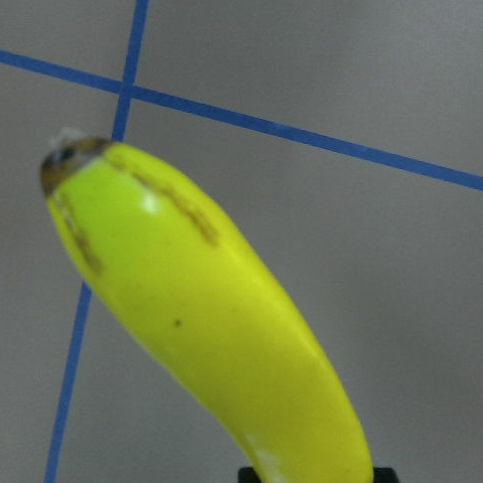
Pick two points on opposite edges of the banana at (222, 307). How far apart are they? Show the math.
Actual size ~ 3.5 cm
Edges: (159, 362), (268, 269)
Size in pixels = sqrt((268 - 159)**2 + (362 - 269)**2) = 143 px
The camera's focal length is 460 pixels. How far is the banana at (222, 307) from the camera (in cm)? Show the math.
Distance = focal length * actual size / size in pixels = 460 * 3.5 / 143 = 11.3 cm
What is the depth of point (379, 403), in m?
0.387
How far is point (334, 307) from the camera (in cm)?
37.9
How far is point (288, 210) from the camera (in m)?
0.371
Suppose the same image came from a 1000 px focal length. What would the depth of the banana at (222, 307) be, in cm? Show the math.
Distance = focal length * actual size / size in pixels = 1000 * 3.5 / 143 = 24.5 cm
